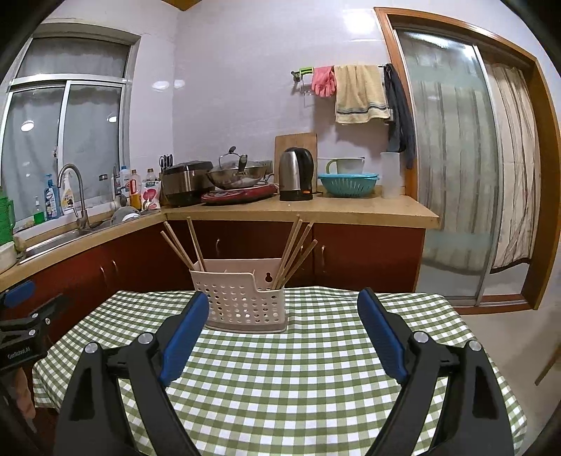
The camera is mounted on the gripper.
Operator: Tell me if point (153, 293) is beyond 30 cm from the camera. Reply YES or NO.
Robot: YES
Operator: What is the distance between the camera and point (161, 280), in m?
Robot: about 0.934 m
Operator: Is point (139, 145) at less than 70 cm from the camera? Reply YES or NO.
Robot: NO
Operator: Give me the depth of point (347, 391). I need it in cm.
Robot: about 25.7 cm
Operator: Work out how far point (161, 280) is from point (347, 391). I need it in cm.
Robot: about 97.5 cm
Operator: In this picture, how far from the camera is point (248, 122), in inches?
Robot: about 48.8 in
